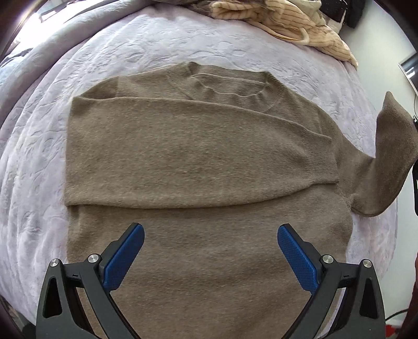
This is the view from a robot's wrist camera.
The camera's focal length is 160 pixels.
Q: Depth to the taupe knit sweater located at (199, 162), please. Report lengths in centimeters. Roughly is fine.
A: Roughly 19 centimeters from the viewpoint.
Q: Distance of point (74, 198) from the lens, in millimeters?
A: Around 150 millimeters.
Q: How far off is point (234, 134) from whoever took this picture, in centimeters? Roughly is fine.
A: Around 21 centimeters.
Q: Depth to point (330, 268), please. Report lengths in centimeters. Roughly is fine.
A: I'd say 5 centimeters.
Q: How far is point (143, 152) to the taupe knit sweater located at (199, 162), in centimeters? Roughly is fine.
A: They're about 7 centimeters apart.
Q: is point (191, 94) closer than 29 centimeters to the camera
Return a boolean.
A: true
